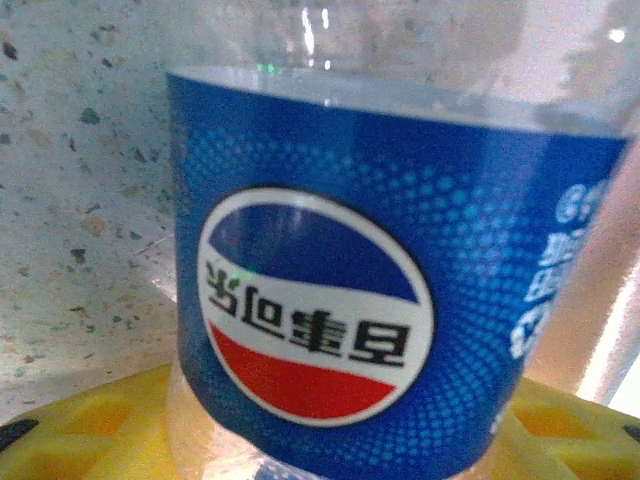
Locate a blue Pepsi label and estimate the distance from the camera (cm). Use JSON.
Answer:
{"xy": [320, 301], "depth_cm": 4.8}

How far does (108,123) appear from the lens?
6.7 centimetres

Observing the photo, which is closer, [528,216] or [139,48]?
[528,216]

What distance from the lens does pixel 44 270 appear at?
0.236 feet

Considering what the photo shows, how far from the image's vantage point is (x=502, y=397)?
0.188 feet

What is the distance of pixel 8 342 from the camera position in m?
0.074

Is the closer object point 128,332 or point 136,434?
point 136,434

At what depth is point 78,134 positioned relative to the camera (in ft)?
0.214

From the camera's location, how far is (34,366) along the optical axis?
0.079 metres

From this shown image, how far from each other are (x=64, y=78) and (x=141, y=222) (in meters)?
0.027

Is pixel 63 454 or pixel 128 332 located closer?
pixel 63 454

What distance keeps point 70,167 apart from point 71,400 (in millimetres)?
41

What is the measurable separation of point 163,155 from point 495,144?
0.058 metres

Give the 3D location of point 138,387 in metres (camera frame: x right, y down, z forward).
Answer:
(-0.035, 0.029, 0.074)

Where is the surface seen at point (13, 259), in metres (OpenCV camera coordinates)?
(-0.055, 0.004, 0.069)

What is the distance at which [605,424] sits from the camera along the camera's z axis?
0.062 meters

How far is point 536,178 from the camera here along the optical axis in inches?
1.66

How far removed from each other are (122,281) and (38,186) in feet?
0.078
